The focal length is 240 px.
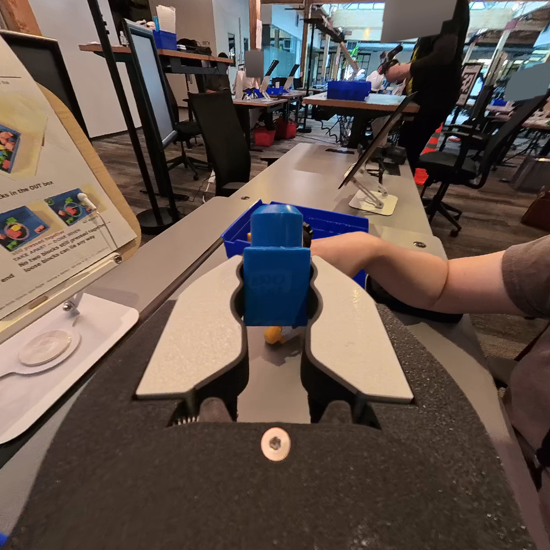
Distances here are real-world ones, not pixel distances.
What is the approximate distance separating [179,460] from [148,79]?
40.12 inches

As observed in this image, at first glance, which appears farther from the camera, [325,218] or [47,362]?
[325,218]

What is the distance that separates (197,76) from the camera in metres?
2.623

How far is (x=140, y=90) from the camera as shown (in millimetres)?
2058

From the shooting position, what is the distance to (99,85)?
425.0cm

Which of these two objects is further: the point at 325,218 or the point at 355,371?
the point at 325,218

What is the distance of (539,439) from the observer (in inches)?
11.11

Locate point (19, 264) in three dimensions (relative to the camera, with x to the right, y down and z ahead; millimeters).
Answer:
(-276, -11, 267)

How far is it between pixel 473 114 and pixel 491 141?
60.5 cm

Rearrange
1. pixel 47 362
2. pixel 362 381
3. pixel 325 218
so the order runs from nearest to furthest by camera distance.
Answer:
pixel 362 381 → pixel 47 362 → pixel 325 218

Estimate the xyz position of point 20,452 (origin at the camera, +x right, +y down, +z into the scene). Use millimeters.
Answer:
(-291, 204, 283)

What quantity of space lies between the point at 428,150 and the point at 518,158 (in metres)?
3.115

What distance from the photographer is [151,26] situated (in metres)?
1.763

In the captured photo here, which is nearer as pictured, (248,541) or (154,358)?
(248,541)

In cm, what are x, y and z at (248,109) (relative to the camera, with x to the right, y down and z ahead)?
(-42.4, -262.0, 386.3)

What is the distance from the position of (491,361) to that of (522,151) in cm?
646.8

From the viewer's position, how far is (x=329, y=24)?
1814 millimetres

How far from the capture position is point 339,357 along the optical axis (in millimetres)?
72

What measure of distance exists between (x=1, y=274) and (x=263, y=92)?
4886 mm

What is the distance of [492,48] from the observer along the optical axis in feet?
15.376

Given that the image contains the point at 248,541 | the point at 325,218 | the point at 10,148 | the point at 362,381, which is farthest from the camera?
the point at 325,218

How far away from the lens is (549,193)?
229.0 cm

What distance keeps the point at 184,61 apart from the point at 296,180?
6.282ft
